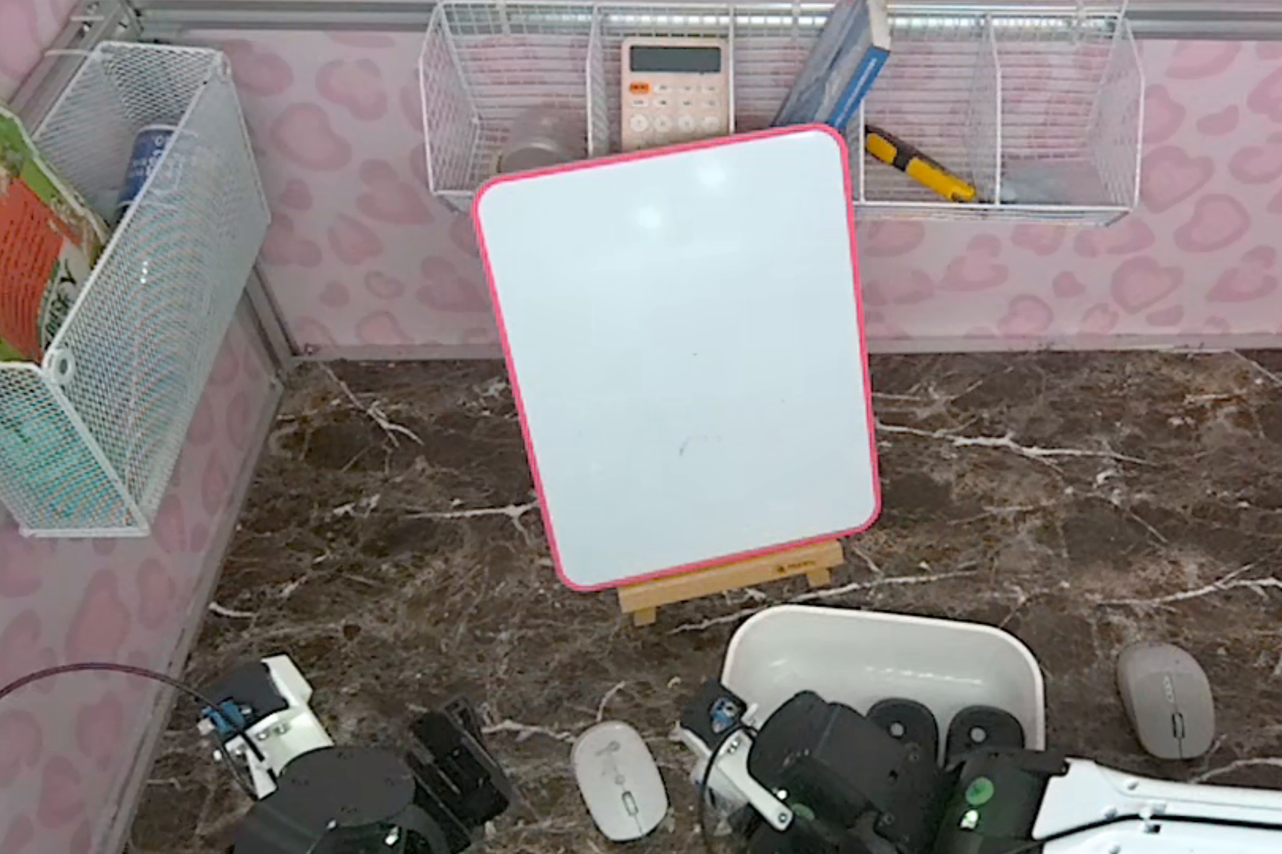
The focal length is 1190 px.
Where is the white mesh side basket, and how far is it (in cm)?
(91, 439), 74.7 cm
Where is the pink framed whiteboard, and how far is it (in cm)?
(674, 411), 95.3 cm
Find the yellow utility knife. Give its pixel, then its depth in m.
(926, 171), 0.994 m
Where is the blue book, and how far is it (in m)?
(843, 64), 0.892 m
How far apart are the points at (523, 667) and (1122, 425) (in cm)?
61.5
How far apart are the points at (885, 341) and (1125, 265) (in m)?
0.26
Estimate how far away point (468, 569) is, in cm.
107.0
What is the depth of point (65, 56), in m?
0.89
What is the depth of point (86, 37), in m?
0.91
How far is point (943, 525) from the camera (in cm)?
109.1
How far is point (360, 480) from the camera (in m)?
1.13
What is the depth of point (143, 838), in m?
0.91
